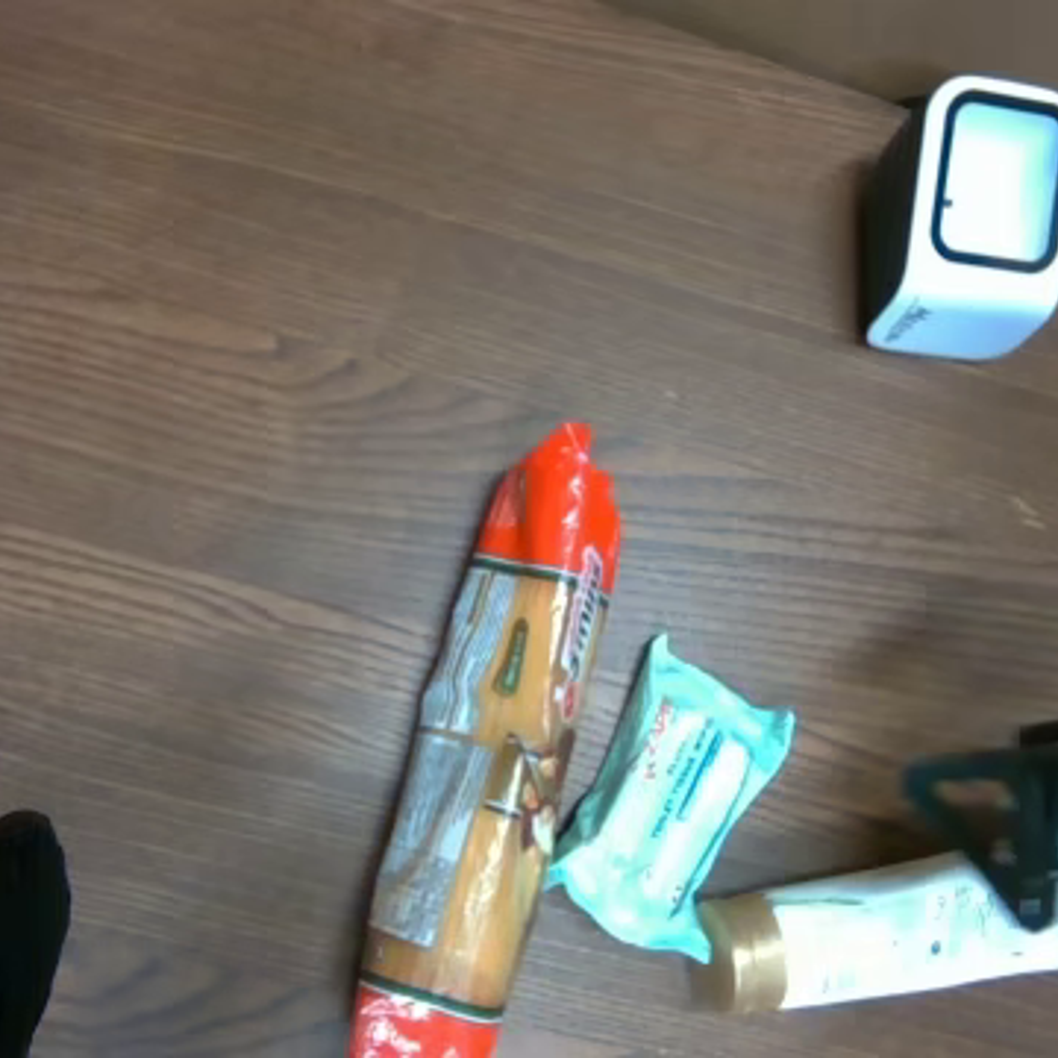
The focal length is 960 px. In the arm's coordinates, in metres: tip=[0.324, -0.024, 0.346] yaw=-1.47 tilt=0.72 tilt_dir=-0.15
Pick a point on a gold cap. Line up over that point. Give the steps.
Gold cap: pixel (742, 980)
Going straight down, the gripper lands at: (383, 788)
Error right in the image ≈ 0.155 m
Error up in the image ≈ -0.079 m
Image right, in the arm's axes = (cos(yaw), sin(yaw)) = (cos(-1.47), sin(-1.47)) = (0.101, -0.995)
Image up, in the arm's axes = (-sin(yaw), cos(yaw)) = (0.995, 0.101)
Move = error right × image right + error up × image up = 0.155 × (0.101, -0.995) + (-0.079) × (0.995, 0.101) = (-0.063, -0.162) m
Target = tip + move = (0.324, -0.024) + (-0.063, -0.162) = (0.261, -0.186) m
Length of the move = √((-0.063)² + (-0.162)²) = 0.174 m
Already lined up (within 0.02 m)? 0.174 ≥ 0.02, so no
